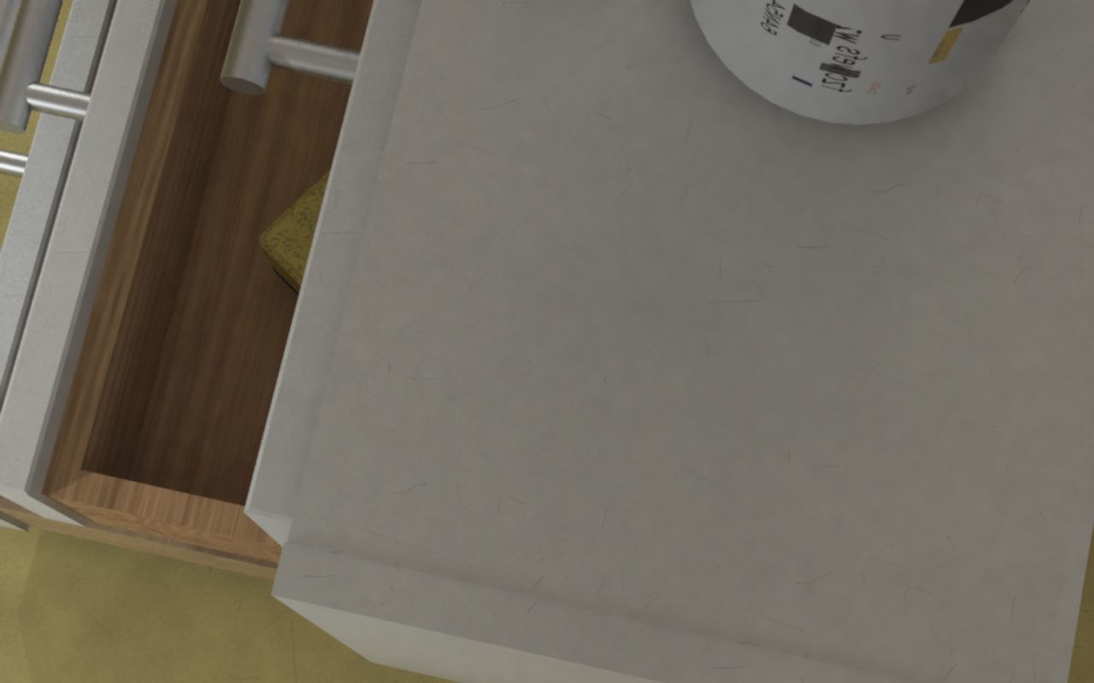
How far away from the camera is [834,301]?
40.5 cm

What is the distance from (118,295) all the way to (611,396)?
16.8 centimetres

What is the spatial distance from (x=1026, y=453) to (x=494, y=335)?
10.9 cm

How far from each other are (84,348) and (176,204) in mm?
55

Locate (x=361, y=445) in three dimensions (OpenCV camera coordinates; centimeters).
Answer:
(-3.7, 2.1, 39.8)

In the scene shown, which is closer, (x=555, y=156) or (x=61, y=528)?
(x=555, y=156)

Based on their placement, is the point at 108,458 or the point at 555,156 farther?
the point at 108,458

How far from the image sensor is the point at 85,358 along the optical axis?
0.510 m

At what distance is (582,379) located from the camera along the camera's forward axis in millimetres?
402

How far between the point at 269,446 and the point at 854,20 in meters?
0.147

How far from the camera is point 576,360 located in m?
0.402

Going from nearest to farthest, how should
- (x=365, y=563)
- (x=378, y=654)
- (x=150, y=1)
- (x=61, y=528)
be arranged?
1. (x=365, y=563)
2. (x=150, y=1)
3. (x=378, y=654)
4. (x=61, y=528)

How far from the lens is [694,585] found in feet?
1.290

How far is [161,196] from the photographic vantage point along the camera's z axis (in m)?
0.527

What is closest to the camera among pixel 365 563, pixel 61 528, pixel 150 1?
pixel 365 563

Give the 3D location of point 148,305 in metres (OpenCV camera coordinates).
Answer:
(-0.107, -0.010, 0.538)

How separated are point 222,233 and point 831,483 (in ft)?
0.781

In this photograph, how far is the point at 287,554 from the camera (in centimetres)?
39.3

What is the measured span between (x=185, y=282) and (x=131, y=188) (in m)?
0.056

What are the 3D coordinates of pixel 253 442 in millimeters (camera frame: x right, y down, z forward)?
(-82, 28, 561)

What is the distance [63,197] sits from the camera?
1.663 feet

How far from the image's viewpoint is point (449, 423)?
15.73 inches

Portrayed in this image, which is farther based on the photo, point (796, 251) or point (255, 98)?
point (255, 98)
